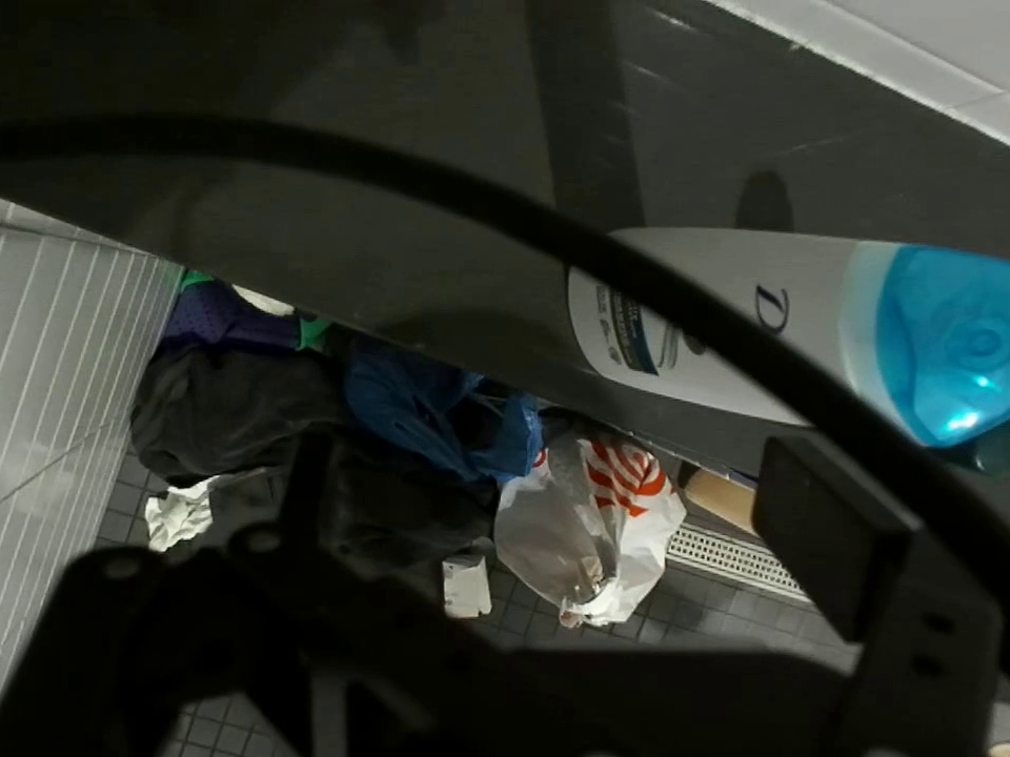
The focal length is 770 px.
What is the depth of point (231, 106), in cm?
35.5
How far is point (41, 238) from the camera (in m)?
0.540
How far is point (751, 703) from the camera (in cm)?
8.6
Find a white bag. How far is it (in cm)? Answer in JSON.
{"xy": [589, 516], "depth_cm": 117.5}
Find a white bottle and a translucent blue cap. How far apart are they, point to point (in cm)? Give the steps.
White bottle: pixel (935, 324), depth: about 18.2 cm
Translucent blue cap: pixel (977, 316), depth: about 17.9 cm
Gap in the image plane: about 0.8 cm
Depth gap = 18.2 - 17.9 = 0.3 cm
Straight-line distance = sqrt(gap in the image plane^2 + depth gap^2) = sqrt(0.8^2 + 0.3^2) = 0.9 cm
